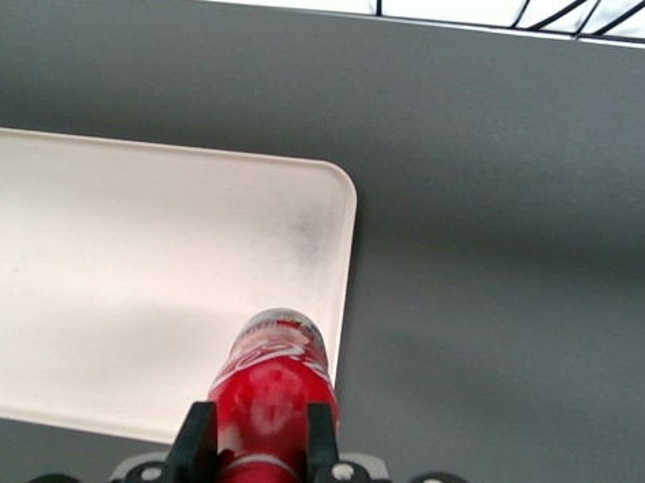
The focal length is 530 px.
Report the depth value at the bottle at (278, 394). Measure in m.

about 0.174 metres

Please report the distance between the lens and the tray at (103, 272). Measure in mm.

about 472 millimetres

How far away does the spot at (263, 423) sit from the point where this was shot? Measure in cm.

about 16.0 centimetres

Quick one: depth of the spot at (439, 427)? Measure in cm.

about 47.2 centimetres

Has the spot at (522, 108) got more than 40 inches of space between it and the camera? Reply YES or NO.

NO

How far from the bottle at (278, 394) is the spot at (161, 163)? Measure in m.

about 0.349 metres

